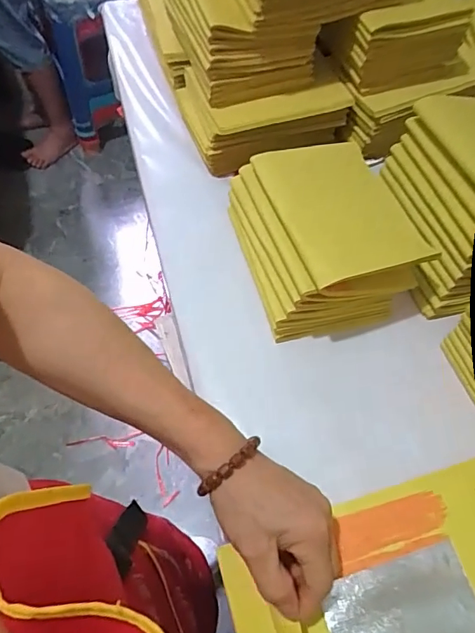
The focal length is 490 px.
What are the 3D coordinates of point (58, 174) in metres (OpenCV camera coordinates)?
(-0.691, -0.549, 1.868)

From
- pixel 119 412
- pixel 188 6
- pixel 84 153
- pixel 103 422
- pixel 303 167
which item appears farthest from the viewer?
pixel 84 153

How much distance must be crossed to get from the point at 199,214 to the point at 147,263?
1.165 meters

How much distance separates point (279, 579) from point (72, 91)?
1825 mm

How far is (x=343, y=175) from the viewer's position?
1.473 feet

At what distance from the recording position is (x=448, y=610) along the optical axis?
33.1cm

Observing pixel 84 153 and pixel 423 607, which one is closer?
pixel 423 607

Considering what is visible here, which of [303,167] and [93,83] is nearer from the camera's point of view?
[303,167]

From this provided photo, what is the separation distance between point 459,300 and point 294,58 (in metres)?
0.300

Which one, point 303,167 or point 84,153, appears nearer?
point 303,167

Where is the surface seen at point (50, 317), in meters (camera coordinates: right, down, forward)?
(-0.116, 0.001, 0.300)

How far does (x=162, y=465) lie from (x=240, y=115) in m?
0.986

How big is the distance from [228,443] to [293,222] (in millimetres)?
196

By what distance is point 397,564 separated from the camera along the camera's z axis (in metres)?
0.343

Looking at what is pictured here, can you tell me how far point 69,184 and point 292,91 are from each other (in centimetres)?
147.8

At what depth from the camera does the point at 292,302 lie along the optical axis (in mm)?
413

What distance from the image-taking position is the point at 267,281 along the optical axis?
44.9cm

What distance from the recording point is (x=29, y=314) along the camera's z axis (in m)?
0.294

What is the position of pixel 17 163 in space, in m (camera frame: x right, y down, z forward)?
(-0.850, -0.592, 1.874)

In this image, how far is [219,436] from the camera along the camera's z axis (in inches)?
12.72

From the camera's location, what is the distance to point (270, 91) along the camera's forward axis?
53.3cm

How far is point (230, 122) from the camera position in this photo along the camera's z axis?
1.687 feet

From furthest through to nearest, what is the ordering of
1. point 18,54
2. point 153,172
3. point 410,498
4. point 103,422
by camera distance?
point 18,54 → point 103,422 → point 153,172 → point 410,498
